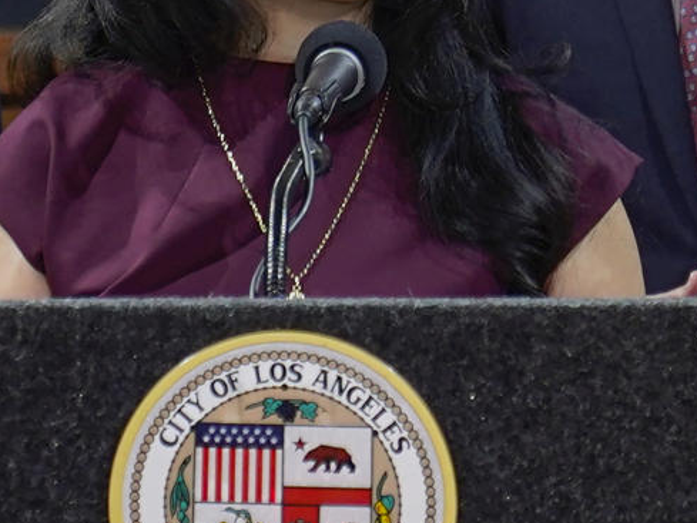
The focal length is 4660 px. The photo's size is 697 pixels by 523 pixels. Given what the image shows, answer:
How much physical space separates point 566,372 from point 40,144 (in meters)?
0.95

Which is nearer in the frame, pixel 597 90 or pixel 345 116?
pixel 345 116

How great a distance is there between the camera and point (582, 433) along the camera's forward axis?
2.58m

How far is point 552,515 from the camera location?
8.44ft

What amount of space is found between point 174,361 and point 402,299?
0.13 m

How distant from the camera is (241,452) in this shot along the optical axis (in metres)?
2.57

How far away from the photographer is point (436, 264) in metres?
3.35

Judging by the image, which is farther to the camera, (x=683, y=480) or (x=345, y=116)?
(x=345, y=116)

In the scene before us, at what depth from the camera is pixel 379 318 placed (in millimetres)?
2547

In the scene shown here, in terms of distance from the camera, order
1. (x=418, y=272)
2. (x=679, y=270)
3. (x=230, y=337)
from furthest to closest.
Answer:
1. (x=679, y=270)
2. (x=418, y=272)
3. (x=230, y=337)

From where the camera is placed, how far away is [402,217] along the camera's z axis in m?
3.39

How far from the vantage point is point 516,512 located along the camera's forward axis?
2.57m

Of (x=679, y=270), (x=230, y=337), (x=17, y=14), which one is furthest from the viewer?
(x=17, y=14)

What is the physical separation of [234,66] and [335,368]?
41.0 inches

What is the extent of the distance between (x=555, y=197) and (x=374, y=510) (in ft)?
2.89

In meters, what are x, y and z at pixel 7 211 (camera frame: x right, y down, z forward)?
(-0.25, -0.04, 3.40)

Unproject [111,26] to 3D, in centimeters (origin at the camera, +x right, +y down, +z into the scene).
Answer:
(-18, -18, 356)

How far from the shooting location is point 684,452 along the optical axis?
2.58 meters

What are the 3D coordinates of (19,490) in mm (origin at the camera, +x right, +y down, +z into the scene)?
(-182, 127, 2574)

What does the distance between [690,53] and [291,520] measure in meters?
1.71

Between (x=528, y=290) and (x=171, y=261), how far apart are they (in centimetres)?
26

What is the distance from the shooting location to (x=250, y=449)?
8.42 feet

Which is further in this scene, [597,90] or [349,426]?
[597,90]
